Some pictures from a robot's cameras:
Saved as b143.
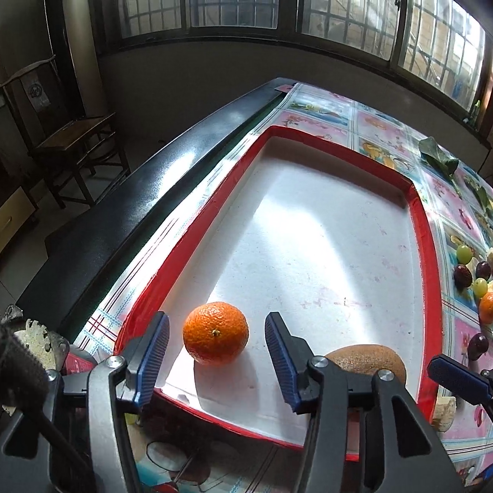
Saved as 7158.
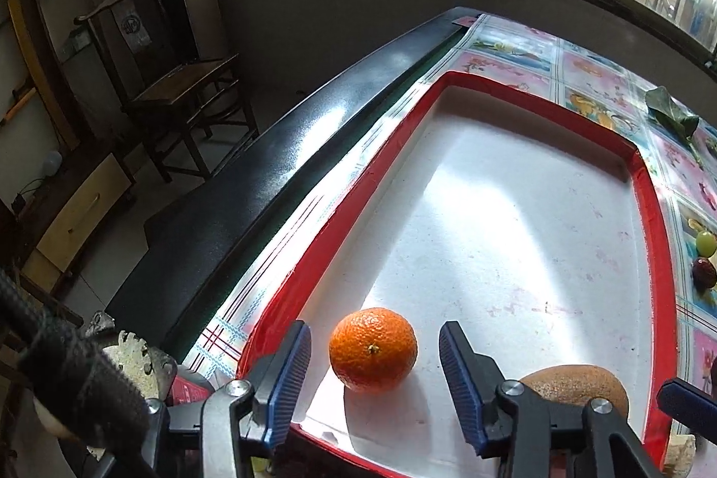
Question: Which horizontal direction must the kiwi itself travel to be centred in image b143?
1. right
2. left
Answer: 2

